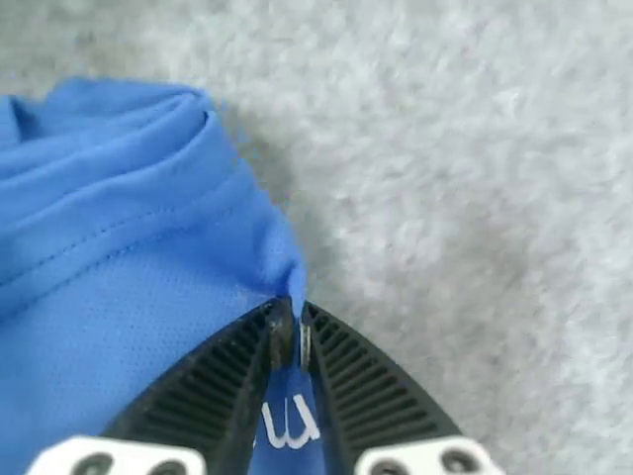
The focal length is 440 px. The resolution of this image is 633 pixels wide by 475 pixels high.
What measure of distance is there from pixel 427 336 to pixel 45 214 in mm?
123

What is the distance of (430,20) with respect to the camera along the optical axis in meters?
0.148

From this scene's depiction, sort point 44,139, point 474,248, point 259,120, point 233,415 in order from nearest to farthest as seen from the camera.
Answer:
1. point 233,415
2. point 44,139
3. point 259,120
4. point 474,248

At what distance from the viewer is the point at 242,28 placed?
0.135 meters

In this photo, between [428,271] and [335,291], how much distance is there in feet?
0.111

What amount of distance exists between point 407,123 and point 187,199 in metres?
0.076

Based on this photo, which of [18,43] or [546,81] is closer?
[18,43]

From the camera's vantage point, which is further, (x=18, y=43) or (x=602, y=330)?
(x=602, y=330)

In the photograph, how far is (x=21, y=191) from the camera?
11.2cm

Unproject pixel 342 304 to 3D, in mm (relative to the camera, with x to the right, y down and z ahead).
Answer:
(6, 22, 149)

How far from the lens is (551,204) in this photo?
164mm

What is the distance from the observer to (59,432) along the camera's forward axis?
0.396 feet

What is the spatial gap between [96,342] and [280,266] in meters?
0.054

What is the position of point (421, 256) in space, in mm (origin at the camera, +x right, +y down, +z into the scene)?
(33, 7, 154)

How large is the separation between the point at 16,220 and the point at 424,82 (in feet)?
0.415

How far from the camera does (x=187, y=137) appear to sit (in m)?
0.119

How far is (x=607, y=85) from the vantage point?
16.6 centimetres

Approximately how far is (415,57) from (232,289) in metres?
0.096

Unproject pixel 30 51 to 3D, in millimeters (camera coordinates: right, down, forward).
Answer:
(-82, -51, 123)

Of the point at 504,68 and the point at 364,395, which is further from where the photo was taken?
the point at 504,68

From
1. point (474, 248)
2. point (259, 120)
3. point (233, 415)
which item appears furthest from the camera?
point (474, 248)

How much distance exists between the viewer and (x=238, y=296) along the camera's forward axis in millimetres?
132

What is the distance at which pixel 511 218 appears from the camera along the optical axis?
6.35 inches
